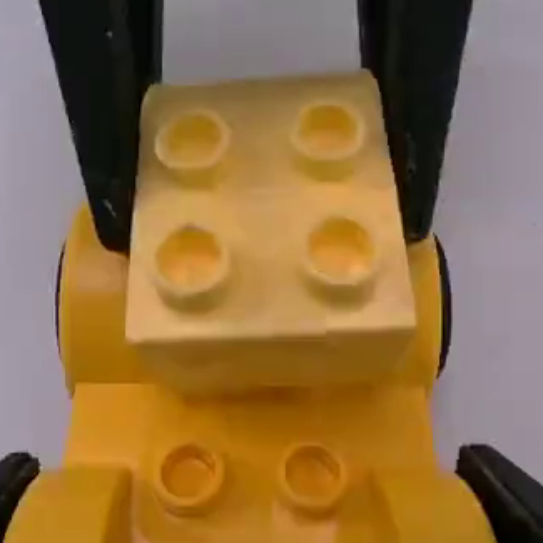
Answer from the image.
Operator: How far above or below the gripper's pointing line does the pale block at [266, 214] sit in the in-hand camera?
A) up: 4.0 cm B) down: 4.0 cm
Robot: A
Operator: Tell me the along-axis distance from the gripper's tips to the pale block at [266, 214].
Robot: 0.7 cm.
